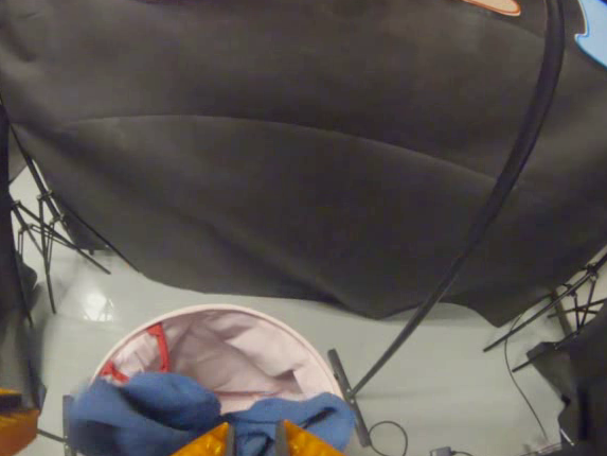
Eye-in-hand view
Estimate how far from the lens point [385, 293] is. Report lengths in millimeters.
Point [385, 293] sits about 862 mm away.
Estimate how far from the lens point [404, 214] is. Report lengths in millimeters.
Point [404, 214] sits about 683 mm away.
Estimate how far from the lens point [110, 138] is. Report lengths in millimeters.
Point [110, 138] sits about 615 mm away.
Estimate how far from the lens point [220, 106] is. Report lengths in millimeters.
Point [220, 106] sits about 570 mm away.
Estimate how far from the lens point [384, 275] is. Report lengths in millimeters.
Point [384, 275] sits about 815 mm away.
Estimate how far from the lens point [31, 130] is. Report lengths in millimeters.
Point [31, 130] sits about 596 mm away.
